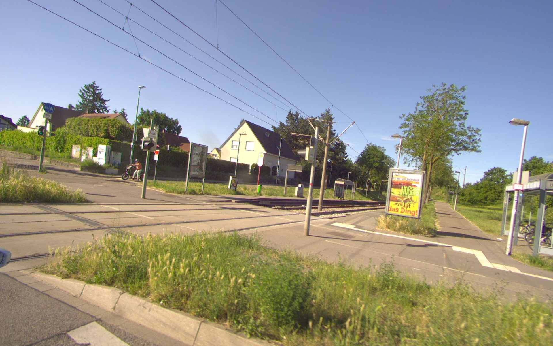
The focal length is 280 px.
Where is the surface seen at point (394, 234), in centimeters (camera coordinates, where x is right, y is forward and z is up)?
(478, 1165, -211)

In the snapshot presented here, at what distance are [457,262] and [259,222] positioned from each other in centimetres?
632

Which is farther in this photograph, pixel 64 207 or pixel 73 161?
pixel 73 161

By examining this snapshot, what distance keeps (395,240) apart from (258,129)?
43471 mm

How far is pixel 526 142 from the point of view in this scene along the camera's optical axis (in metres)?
9.77

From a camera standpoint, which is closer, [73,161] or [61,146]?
[73,161]

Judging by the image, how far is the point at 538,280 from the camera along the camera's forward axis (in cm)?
680

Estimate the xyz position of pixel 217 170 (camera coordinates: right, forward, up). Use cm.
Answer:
(-757, 3579, 127)

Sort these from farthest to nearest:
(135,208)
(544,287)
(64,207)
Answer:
(135,208), (64,207), (544,287)

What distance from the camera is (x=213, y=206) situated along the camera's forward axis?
554 inches

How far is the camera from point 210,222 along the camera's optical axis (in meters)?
9.16

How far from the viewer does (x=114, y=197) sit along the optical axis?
12.2 meters

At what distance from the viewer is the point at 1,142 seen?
112ft

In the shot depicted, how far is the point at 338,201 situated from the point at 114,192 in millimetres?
28441

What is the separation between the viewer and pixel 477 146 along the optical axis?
2440 cm

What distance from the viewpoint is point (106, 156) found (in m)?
23.0

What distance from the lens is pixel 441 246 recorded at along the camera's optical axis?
1014cm

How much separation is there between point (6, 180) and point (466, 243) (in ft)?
56.1

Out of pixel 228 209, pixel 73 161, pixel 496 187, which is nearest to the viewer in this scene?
pixel 228 209

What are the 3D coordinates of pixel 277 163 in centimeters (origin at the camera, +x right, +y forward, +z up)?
(-7, 5112, 300)

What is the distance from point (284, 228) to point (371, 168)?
63009 millimetres

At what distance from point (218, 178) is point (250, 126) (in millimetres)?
17869

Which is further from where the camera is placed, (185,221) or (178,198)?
(178,198)
